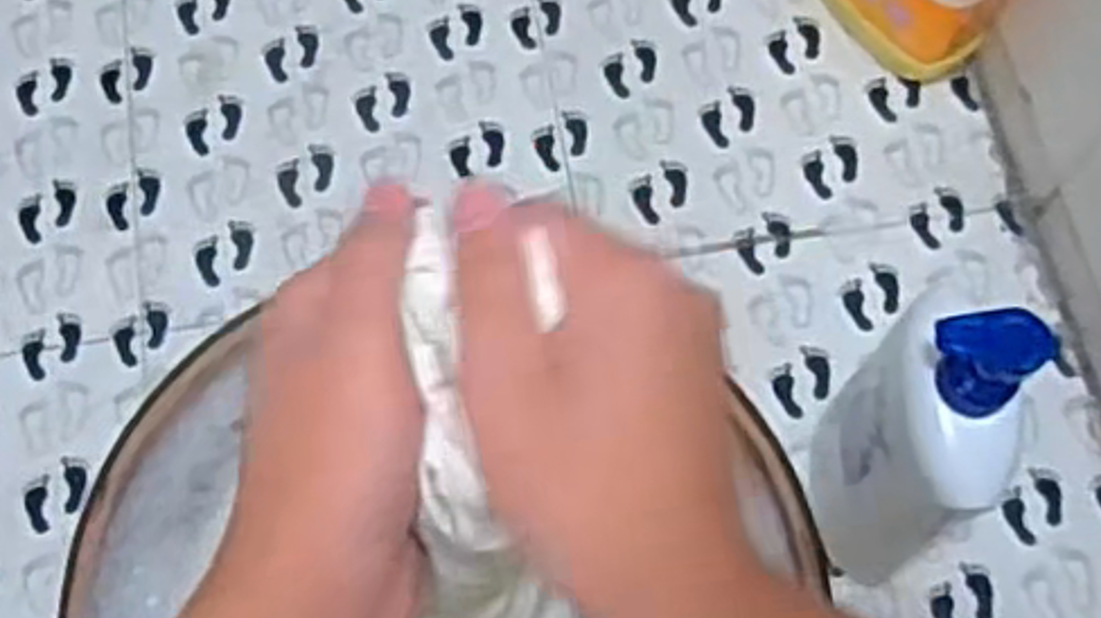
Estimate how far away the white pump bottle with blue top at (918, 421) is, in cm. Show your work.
Edge pixels: (969, 310), (874, 585)
Actual span ≈ 15.9 cm
Span in the image = sqrt((969 - 874)^2 + (585 - 310)^2) = 291 px
Focal length ≈ 1410 px
Depth = focal length * actual span / span in the image = 1410 * 15.9 / 291 = 77.0 cm
